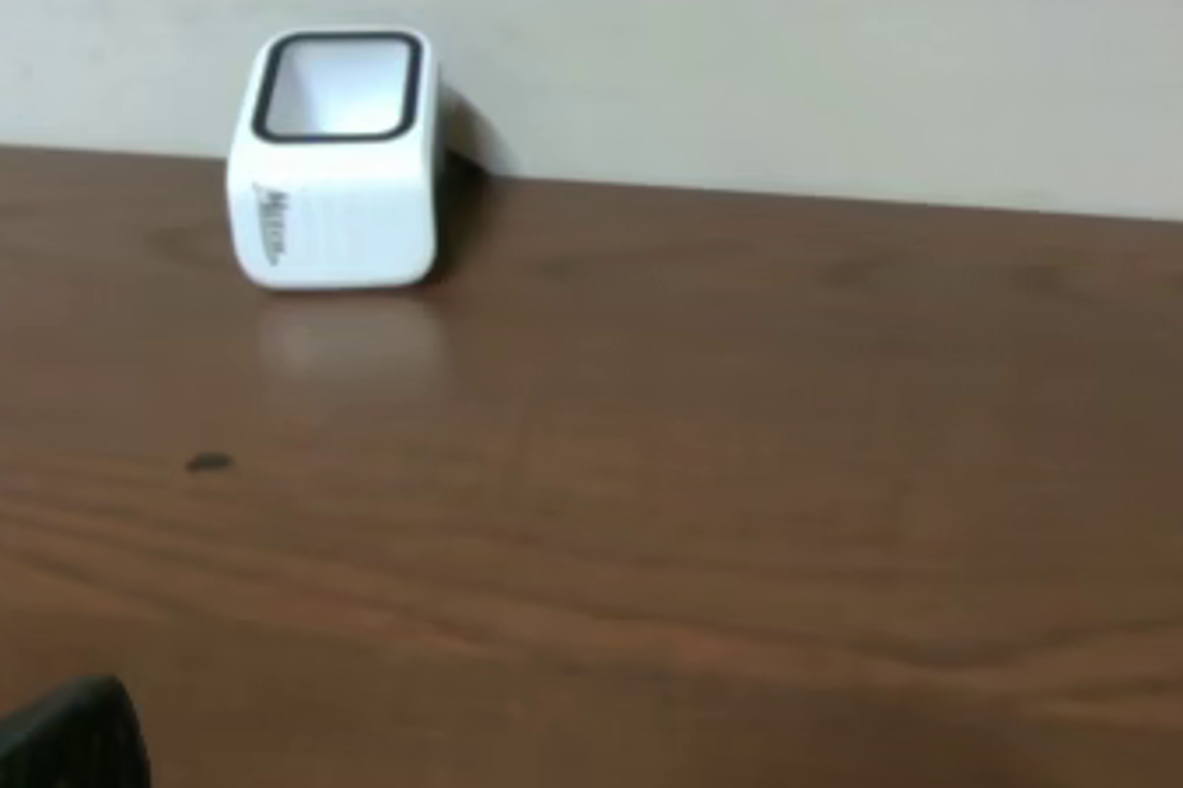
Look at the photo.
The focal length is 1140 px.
width (the white barcode scanner) (inches)	3.5
